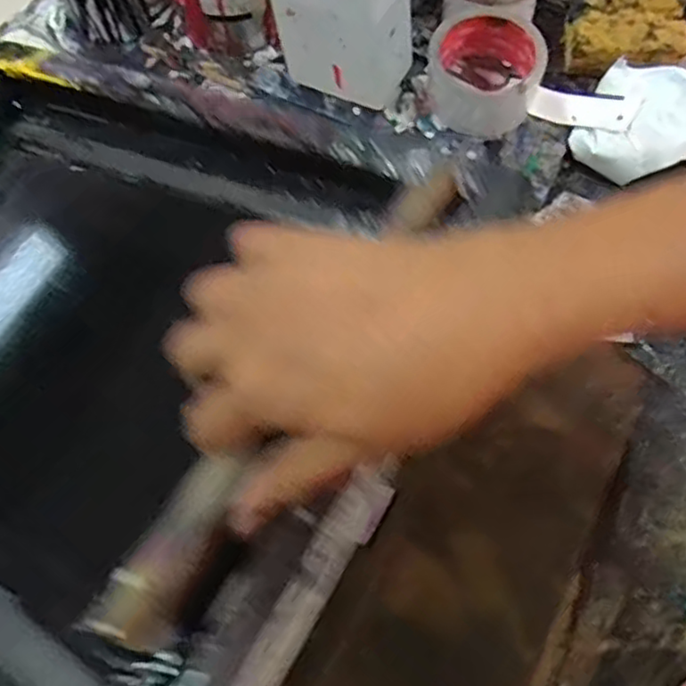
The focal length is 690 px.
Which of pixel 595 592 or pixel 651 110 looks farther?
pixel 651 110

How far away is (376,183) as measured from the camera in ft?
1.369

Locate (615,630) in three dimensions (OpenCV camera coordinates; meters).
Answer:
(0.161, 0.168, 0.419)

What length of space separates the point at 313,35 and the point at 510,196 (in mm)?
199

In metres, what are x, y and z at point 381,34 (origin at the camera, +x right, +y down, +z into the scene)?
(0.030, -0.235, 0.500)

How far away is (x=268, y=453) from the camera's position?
10.42 inches

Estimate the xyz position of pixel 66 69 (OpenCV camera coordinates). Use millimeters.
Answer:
(-228, -227, 555)

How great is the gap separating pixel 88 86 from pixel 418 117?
10.55 inches

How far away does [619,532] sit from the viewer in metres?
0.434

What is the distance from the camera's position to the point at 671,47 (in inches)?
20.92

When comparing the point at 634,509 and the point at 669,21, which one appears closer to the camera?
the point at 634,509

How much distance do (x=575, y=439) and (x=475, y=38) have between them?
1.106 feet

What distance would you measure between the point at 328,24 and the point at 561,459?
383mm

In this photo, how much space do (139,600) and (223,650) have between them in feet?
0.204

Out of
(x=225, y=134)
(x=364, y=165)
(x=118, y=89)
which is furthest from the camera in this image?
(x=118, y=89)

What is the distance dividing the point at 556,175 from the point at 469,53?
133 mm

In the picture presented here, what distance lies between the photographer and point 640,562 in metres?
0.429

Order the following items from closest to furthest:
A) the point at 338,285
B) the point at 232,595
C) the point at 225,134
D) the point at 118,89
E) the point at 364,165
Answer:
the point at 338,285 < the point at 232,595 < the point at 364,165 < the point at 225,134 < the point at 118,89

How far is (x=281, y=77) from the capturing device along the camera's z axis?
0.591 metres

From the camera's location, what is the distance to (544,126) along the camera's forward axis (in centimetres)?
55.2

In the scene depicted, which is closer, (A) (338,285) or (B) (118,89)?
(A) (338,285)

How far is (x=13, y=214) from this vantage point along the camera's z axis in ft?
1.746

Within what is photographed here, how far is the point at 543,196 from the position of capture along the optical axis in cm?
52.5
